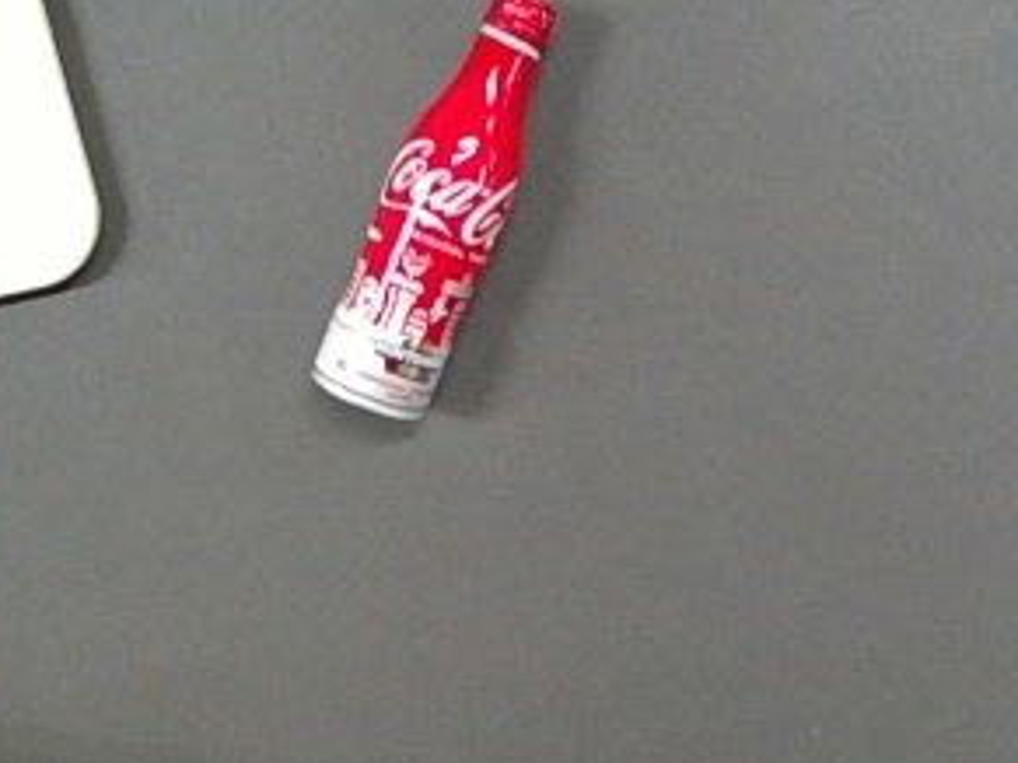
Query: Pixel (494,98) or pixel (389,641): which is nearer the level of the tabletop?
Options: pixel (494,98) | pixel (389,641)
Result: pixel (389,641)
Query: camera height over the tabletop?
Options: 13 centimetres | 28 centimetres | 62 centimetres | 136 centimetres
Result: 62 centimetres
